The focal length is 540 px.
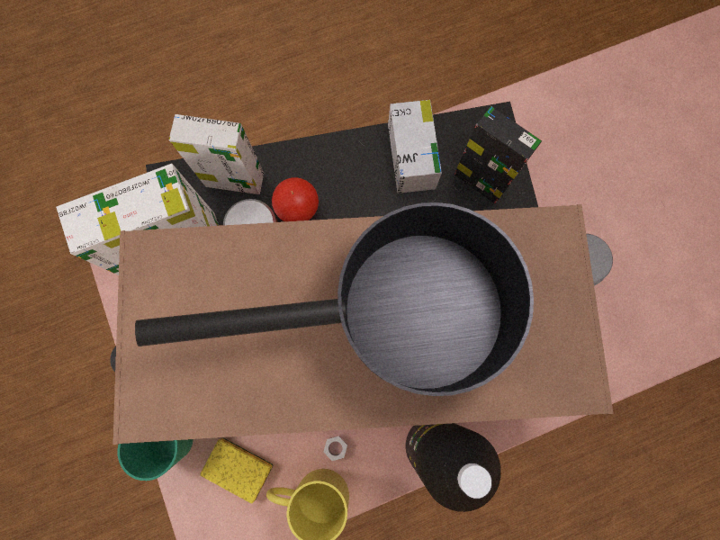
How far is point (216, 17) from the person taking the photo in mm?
1755

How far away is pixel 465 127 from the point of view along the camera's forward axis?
0.94 metres

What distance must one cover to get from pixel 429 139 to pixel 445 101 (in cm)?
90.6

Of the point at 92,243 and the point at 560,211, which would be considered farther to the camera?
the point at 92,243

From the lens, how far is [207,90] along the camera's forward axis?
5.581 feet

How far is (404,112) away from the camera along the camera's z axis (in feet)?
2.85

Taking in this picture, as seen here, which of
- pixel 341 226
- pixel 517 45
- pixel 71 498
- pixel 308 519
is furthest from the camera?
pixel 517 45

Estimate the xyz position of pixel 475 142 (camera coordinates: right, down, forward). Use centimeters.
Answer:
(16.7, -18.4, 78.6)

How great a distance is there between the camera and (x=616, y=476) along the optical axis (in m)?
1.46

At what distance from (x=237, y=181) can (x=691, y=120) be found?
0.78 m

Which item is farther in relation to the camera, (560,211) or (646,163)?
(646,163)

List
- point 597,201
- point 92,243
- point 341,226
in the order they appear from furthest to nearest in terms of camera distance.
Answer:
point 597,201, point 92,243, point 341,226

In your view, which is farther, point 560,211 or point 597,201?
point 597,201

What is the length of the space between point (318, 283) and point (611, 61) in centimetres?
73.9

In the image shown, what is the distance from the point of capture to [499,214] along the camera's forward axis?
0.59m

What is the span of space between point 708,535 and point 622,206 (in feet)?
3.51

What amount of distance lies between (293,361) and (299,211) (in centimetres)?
34.8

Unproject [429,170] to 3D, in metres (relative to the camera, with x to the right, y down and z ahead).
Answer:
(0.109, -0.155, 0.847)

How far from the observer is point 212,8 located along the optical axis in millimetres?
1762

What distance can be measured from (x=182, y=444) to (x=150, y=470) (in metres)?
0.06

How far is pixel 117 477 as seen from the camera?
4.804ft

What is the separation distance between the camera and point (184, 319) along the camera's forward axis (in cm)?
44.6

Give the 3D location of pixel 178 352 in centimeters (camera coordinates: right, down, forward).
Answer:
(-18.6, 8.4, 55.7)
